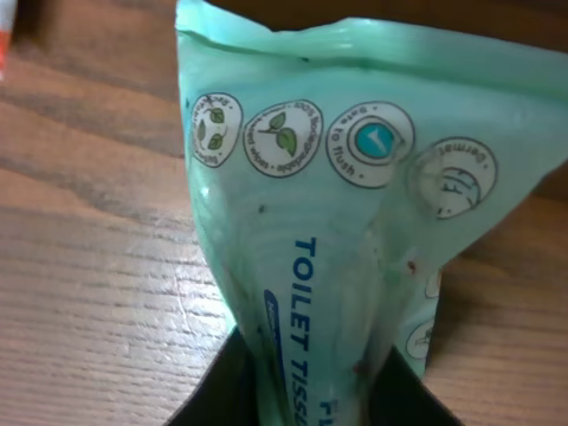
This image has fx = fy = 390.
### check: width of the printed label at 284,130 < 0.3 inches?
Nope.

### Determine the distance from the printed label at 284,130 to the packet at 379,130. [inches] Reply in plain English.
Somewhere around 0.8 inches.

### Guess how far the printed label at 284,130 is from the lens. [inches] Reply in plain English.
About 3.3 inches.

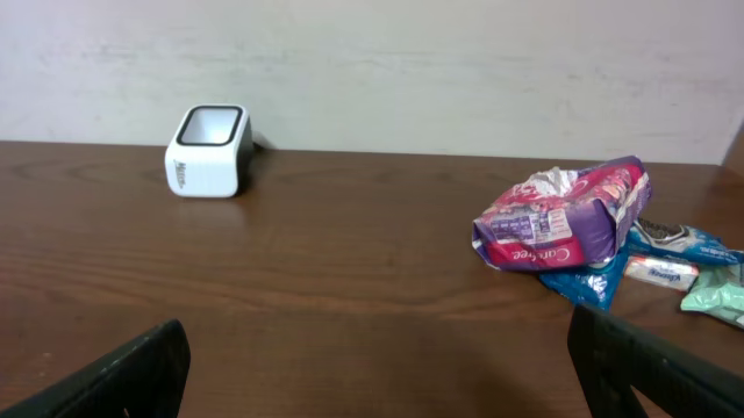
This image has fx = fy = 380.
### Determine the distance from the pale green packet at 714,297 to the blue wrapper at 585,283. [inches] Reply in plain English.
Somewhere around 4.0 inches.

### Guess how far the blue wrapper at 585,283 is from the lens. [inches] Reply in plain English.
About 12.9 inches.

